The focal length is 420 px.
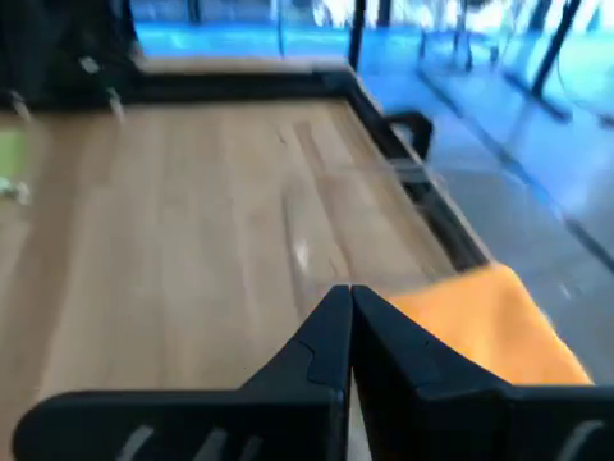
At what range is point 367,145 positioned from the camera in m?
0.52

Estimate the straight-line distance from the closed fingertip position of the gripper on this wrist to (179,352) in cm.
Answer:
21.3

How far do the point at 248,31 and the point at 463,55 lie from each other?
181.9cm

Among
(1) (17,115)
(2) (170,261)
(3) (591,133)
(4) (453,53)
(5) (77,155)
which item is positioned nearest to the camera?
(2) (170,261)

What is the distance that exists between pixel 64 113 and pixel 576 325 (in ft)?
5.49

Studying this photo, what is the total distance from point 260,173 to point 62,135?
240mm

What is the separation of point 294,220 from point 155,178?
6.16 inches

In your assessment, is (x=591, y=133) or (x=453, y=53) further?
(x=453, y=53)

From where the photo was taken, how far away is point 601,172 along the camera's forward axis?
231.1cm

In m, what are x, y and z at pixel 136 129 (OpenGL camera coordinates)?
(-0.207, 0.121, -0.504)

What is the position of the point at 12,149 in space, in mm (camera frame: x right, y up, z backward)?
(-312, 86, -439)

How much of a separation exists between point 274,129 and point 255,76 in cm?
14.0

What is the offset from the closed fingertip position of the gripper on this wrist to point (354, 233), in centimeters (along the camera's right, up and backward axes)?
(3.3, 1.6, -28.4)

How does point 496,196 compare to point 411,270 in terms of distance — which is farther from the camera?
point 496,196

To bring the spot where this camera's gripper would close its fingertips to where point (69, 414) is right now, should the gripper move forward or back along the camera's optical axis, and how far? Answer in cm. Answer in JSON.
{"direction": "back", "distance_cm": 7.3}

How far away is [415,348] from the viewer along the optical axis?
0.231 feet

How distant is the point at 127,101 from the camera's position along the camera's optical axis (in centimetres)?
54.0

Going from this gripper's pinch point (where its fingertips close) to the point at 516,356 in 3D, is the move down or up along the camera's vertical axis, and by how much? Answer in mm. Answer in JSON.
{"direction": "down", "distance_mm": 48}

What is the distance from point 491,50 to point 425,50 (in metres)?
0.57

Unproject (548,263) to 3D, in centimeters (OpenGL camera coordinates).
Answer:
(100.9, -13.7, -172.1)

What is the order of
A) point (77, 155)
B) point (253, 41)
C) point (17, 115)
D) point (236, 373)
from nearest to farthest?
point (236, 373)
point (77, 155)
point (17, 115)
point (253, 41)

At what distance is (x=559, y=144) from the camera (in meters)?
2.53

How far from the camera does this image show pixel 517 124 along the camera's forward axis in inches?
105.01

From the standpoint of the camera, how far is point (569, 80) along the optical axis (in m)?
3.31

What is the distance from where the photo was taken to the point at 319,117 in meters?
0.57

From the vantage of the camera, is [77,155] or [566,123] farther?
[566,123]

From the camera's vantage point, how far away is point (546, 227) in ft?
6.24
